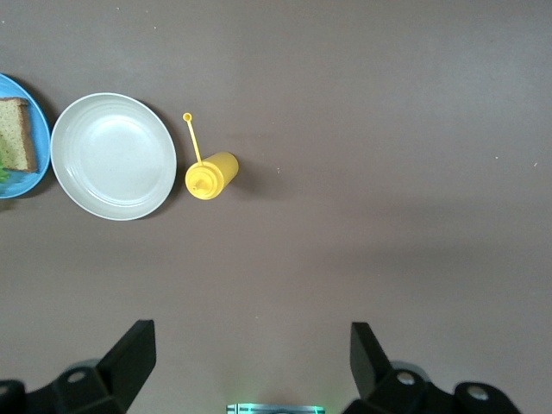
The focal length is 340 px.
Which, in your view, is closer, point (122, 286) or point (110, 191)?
point (110, 191)

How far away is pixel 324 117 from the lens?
0.519 meters

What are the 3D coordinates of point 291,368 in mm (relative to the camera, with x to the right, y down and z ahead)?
(25, 308, 639)

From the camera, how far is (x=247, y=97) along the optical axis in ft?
1.689

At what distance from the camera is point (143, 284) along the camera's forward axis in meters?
0.600

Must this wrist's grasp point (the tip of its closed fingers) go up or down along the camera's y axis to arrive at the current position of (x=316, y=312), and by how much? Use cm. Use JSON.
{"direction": "down", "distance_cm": 13.0}

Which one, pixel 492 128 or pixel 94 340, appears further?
pixel 94 340

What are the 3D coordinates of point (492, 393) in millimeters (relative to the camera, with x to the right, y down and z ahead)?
(61, 53, 94)

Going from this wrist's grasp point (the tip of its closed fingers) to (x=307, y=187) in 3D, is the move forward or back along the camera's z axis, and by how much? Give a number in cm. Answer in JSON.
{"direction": "forward", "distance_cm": 38.4}

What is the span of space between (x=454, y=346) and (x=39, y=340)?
0.789 metres

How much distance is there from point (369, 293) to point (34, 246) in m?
0.601

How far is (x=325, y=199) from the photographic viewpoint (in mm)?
552

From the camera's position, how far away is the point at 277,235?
57.1cm

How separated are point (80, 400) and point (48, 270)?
620 millimetres

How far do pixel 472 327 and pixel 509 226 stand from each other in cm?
19.8

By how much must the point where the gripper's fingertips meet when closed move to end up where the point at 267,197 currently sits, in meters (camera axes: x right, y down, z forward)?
(-0.007, -0.078, 0.389)

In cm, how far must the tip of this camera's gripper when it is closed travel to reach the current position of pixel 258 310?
46.2

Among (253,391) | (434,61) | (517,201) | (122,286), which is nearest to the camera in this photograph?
(434,61)

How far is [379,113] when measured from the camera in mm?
517

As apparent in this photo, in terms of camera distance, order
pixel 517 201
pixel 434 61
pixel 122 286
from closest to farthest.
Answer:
pixel 434 61, pixel 517 201, pixel 122 286

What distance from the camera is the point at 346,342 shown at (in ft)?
2.040

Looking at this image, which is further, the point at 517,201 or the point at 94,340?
the point at 94,340

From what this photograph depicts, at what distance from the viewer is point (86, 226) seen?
1.886 ft

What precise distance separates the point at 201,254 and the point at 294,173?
0.214 metres

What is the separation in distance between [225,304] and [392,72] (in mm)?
478

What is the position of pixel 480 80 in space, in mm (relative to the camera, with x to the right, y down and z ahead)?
(308, -195, 503)

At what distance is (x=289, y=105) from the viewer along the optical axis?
1.693 ft
